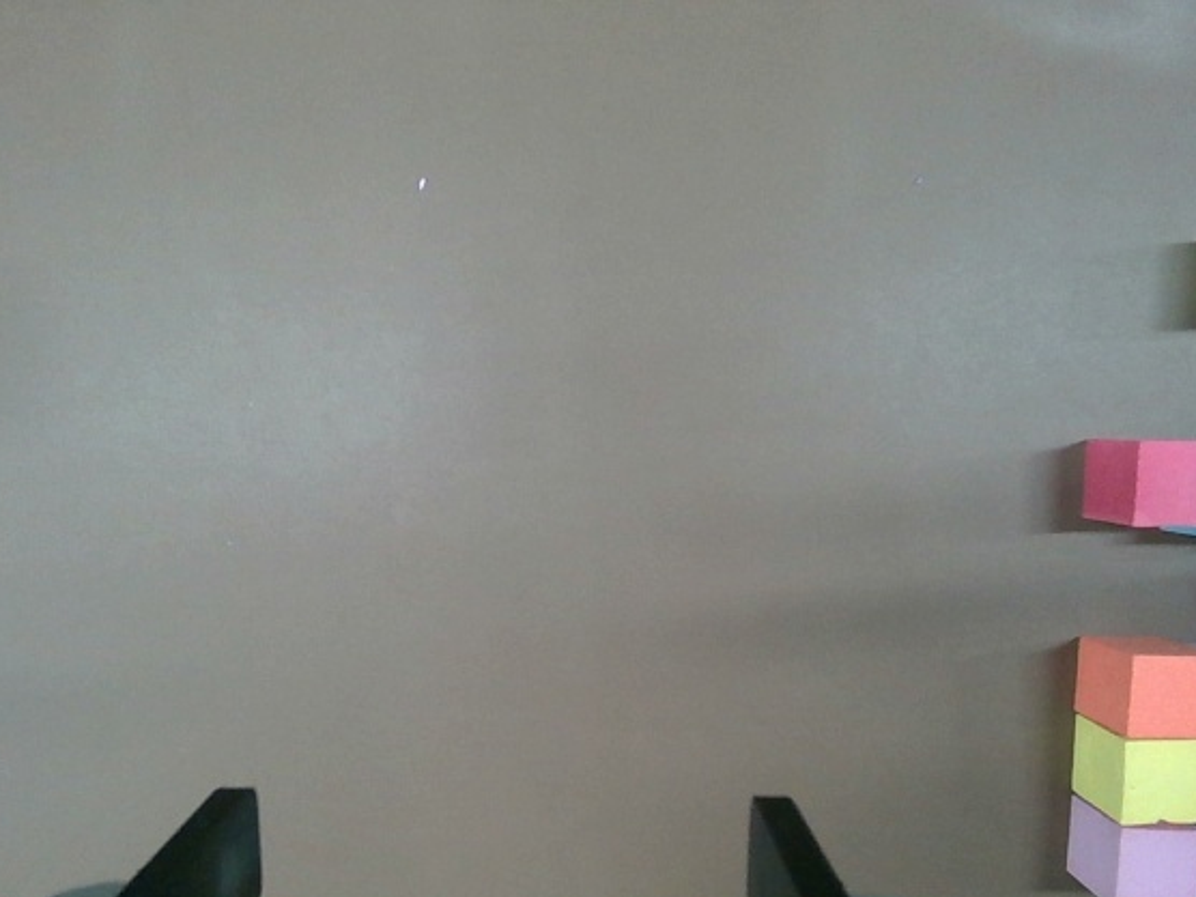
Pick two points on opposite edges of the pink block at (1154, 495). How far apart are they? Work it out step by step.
Real size: about 5.7 cm
Endpoints: (1154, 526), (1156, 442)
Size in pixels = sqrt((1156 - 1154)^2 + (526 - 442)^2) = 84 px
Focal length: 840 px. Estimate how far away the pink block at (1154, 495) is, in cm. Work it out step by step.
Depth = focal length * real size / size in pixels = 840 * 5.7 / 84 = 57.0 cm
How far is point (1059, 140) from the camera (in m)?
0.60
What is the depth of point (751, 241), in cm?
61.4
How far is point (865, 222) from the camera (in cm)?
61.2
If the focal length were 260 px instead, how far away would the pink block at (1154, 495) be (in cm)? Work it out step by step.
Depth = focal length * real size / size in pixels = 260 * 5.7 / 84 = 17.6 cm
